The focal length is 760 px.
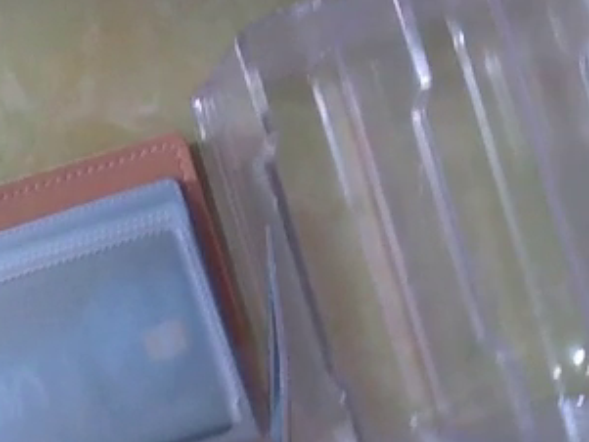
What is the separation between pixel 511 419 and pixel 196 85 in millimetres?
122

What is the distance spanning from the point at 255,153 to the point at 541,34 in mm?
81

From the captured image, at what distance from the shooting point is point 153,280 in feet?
0.621

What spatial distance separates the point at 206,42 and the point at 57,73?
41mm

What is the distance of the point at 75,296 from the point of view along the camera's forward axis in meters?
0.189

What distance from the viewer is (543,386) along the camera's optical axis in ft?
0.654

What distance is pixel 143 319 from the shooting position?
188 millimetres

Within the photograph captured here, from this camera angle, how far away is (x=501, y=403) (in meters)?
0.199

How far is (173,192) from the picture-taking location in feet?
0.638

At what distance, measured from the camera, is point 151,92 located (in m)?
0.206

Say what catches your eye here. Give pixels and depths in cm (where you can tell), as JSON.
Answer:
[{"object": "greyish-blue card", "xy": [44, 376], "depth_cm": 18.7}, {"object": "clear ridged tray", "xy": [562, 180]}]

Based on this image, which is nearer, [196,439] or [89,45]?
[196,439]

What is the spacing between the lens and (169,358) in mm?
187

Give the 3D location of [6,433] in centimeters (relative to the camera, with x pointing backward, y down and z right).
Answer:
(-18.6, 5.3, -7.2)

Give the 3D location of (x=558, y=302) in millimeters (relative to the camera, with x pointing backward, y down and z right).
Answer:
(-200, 21, 69)
